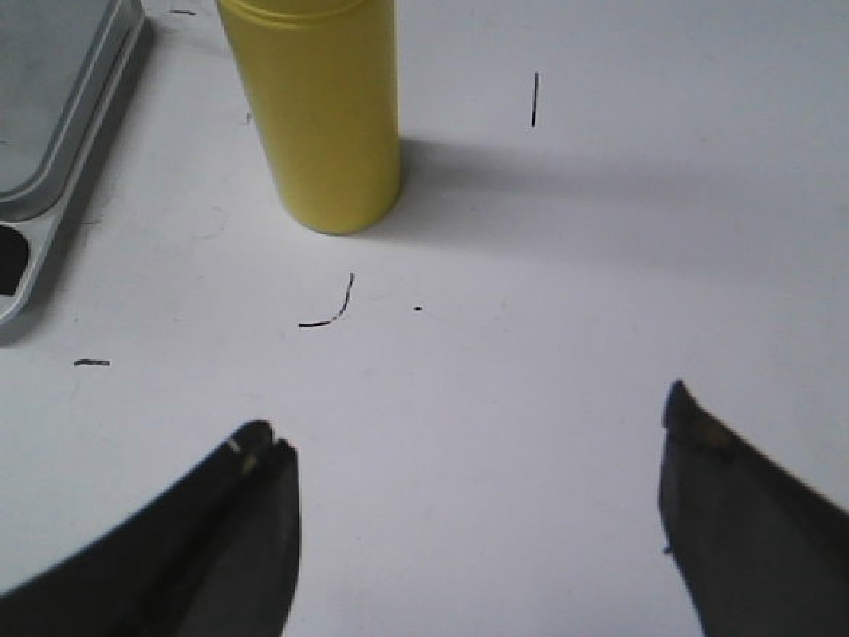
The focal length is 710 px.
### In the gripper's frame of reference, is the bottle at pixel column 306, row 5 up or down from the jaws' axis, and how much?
7.0 cm up

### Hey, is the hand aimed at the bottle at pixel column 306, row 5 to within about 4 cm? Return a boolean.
false

